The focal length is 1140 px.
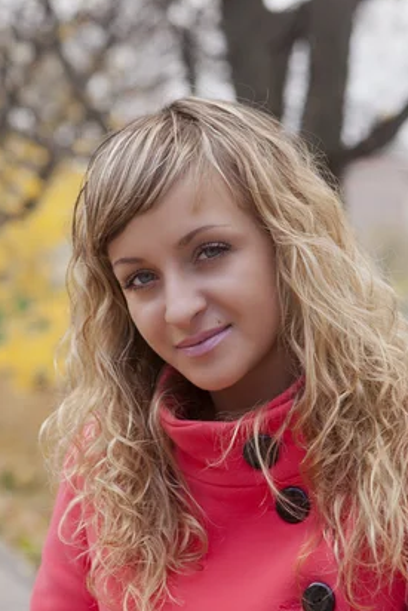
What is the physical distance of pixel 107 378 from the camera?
2051 mm

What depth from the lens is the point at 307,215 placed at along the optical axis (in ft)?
6.01

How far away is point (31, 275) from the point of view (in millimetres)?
9819

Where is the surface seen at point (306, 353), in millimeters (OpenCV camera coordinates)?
(160, 75, 1788)

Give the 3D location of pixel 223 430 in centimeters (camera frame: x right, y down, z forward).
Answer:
(3, 20, 182)

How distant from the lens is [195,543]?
1862 millimetres

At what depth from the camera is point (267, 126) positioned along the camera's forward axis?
1.89 meters

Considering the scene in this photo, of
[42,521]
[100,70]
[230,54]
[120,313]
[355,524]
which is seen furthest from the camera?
[100,70]

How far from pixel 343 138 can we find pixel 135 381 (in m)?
3.62

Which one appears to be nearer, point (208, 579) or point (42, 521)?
point (208, 579)

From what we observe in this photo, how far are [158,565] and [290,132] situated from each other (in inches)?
31.3

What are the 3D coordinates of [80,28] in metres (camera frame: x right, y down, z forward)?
(-0.91, -2.04, 8.35)

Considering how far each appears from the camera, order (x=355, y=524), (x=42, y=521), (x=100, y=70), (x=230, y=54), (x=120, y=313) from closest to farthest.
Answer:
(x=355, y=524) → (x=120, y=313) → (x=230, y=54) → (x=42, y=521) → (x=100, y=70)

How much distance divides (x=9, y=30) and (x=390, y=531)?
8.03 metres

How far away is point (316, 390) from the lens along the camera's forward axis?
1.78m

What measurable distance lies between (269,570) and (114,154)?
70cm

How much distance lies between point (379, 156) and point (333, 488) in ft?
13.7

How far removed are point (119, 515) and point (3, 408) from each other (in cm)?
1283

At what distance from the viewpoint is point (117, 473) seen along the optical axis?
195 centimetres

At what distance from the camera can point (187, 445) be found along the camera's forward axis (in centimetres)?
188

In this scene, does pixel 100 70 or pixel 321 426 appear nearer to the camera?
pixel 321 426

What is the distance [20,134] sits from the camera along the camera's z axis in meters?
8.89

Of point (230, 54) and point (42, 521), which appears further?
point (42, 521)
